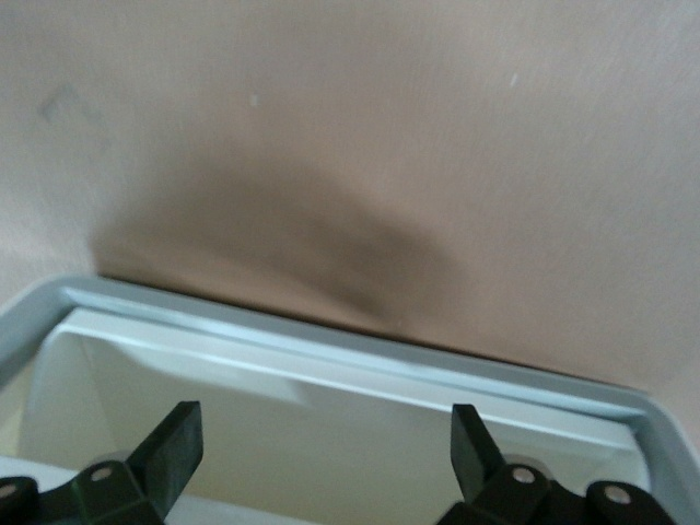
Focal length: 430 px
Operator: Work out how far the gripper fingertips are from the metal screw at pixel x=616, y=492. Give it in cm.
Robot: Roughly 9.9 centimetres.
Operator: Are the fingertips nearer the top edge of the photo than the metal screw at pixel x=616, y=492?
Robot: Yes.
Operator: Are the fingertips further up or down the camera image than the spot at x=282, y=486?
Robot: Up.
